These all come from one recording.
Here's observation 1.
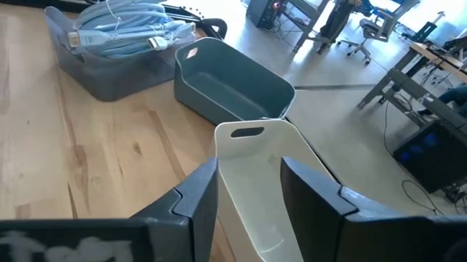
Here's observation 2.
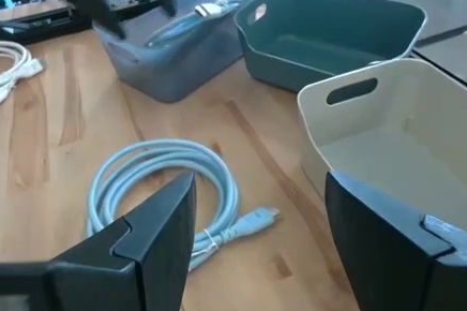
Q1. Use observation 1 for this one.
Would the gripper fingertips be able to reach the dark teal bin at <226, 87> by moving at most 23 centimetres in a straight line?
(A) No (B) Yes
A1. (A) No

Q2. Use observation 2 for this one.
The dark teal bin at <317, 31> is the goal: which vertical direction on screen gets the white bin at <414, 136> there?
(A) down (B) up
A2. (B) up

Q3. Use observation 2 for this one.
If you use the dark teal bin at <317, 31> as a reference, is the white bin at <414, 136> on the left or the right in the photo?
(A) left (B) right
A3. (B) right

